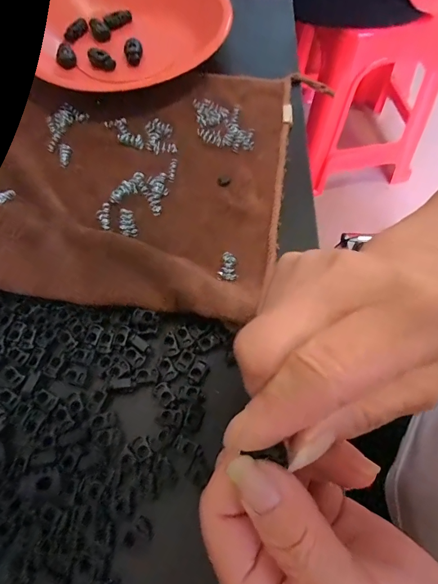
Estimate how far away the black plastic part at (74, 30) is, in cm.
36.6
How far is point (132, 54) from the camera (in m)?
0.34
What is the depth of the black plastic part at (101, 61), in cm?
34.1
